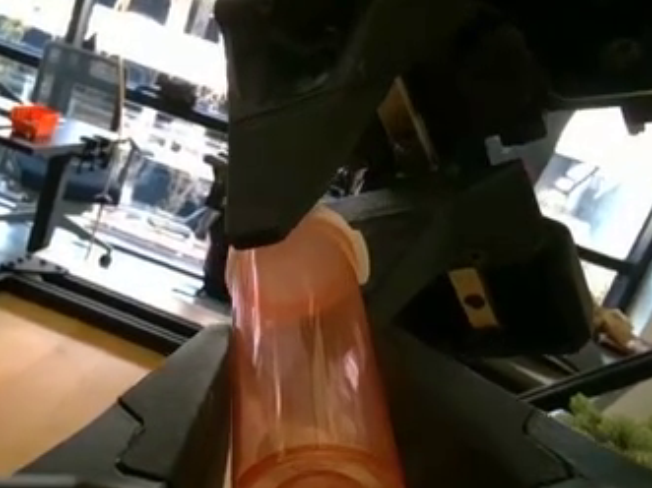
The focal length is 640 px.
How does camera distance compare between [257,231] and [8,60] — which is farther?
[8,60]

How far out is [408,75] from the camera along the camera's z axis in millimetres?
194

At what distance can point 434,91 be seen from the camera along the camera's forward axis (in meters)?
0.198

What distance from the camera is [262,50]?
0.551 feet

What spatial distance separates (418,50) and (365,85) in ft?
0.079

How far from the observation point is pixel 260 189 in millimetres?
132

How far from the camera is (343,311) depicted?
0.353 ft

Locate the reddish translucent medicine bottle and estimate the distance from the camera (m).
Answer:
(310, 398), 0.090 m

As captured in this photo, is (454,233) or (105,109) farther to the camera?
(105,109)

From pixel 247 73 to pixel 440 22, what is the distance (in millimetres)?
50

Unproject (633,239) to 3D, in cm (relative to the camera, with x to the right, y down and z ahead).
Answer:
(154.8, -2.6, 348.9)

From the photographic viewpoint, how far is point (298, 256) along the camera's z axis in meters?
0.120

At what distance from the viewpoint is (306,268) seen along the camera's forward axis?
0.117 m

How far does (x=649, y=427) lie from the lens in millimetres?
618

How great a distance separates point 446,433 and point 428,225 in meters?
0.101

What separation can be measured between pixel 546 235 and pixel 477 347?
0.052 meters

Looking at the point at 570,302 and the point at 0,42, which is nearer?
the point at 570,302

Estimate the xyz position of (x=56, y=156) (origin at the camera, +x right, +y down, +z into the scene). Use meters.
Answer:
(-0.893, -0.290, 2.005)
